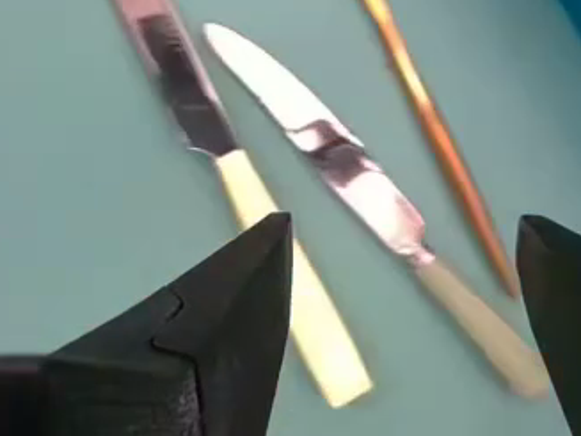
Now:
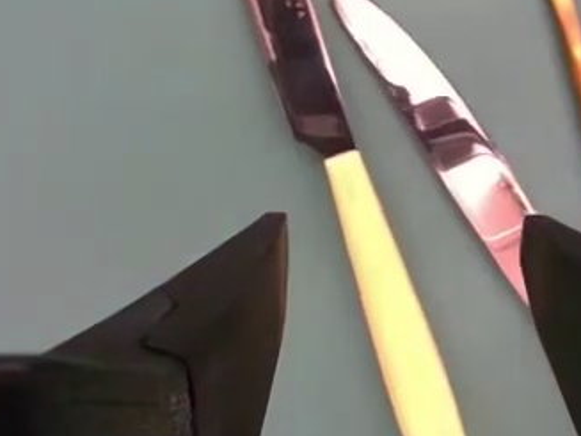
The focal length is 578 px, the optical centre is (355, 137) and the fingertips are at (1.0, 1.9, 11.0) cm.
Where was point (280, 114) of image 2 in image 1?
[171, 127]
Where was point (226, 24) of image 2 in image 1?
[112, 51]
